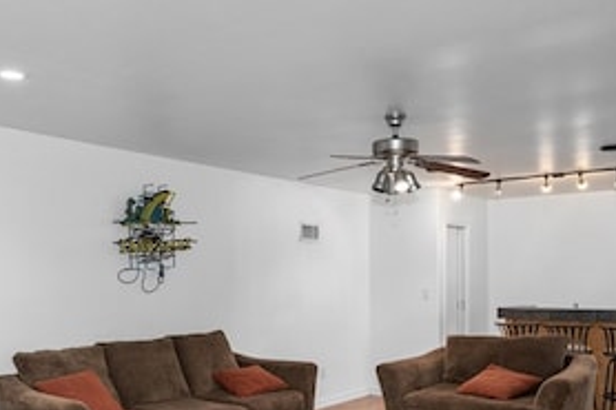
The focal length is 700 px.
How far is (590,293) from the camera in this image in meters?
7.91

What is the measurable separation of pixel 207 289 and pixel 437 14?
3.70 m

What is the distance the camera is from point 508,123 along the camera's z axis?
4539 mm

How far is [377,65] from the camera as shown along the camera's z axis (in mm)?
3331

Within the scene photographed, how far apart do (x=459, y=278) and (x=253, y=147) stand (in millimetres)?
4003

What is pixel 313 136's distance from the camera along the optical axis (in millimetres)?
4840

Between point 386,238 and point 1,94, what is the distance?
4974mm

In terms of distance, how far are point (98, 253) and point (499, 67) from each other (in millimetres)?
3072

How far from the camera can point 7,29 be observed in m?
2.81

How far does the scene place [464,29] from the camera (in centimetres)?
291

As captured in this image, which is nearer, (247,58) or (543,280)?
(247,58)

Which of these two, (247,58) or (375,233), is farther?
(375,233)

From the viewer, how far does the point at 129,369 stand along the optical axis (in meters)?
4.77

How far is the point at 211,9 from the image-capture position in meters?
2.64

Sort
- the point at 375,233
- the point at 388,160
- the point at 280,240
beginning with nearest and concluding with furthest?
the point at 388,160 < the point at 280,240 < the point at 375,233

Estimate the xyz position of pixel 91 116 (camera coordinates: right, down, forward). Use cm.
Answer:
(-131, -52, 423)

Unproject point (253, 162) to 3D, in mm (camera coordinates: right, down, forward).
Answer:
(-459, -332, 5863)

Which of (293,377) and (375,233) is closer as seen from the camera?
(293,377)

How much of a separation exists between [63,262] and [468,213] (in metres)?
5.13

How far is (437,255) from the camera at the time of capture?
7.78 metres

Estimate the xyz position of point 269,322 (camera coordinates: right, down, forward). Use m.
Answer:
(-0.37, 1.11, 6.45)

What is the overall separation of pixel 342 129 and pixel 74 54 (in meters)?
2.00

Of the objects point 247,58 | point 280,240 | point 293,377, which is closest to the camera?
point 247,58
